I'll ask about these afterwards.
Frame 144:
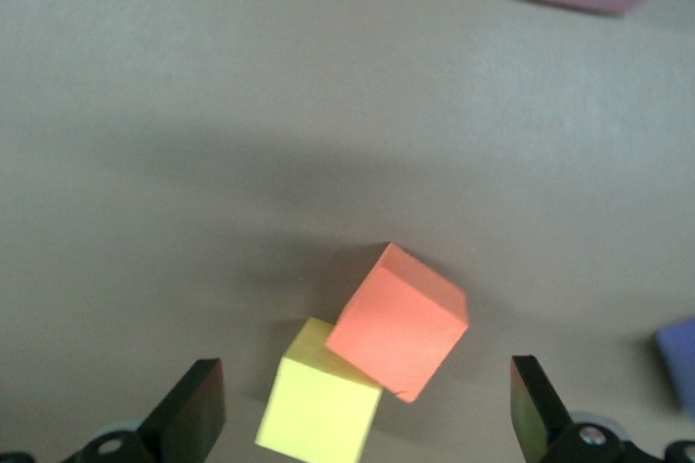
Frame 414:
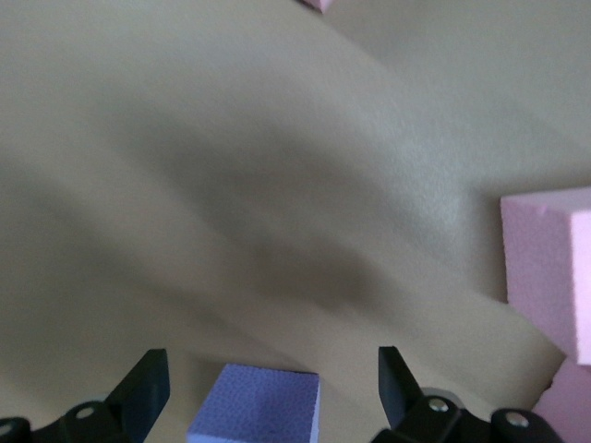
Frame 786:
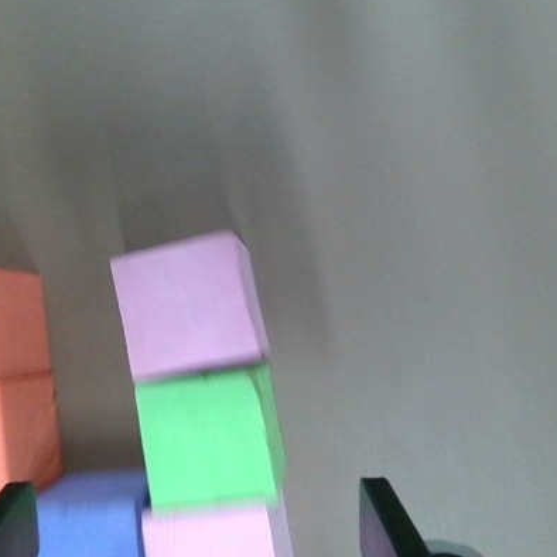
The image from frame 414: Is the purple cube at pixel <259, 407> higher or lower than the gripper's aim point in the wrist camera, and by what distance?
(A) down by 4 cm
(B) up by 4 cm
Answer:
A
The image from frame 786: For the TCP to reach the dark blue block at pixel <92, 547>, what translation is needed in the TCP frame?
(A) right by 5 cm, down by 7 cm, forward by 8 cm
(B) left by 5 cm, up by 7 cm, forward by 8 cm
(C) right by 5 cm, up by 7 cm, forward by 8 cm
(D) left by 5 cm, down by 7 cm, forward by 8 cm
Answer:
D
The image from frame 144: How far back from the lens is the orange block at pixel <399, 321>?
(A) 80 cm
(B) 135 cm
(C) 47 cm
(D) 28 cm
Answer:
D
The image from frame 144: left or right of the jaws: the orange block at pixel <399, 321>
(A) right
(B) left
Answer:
A
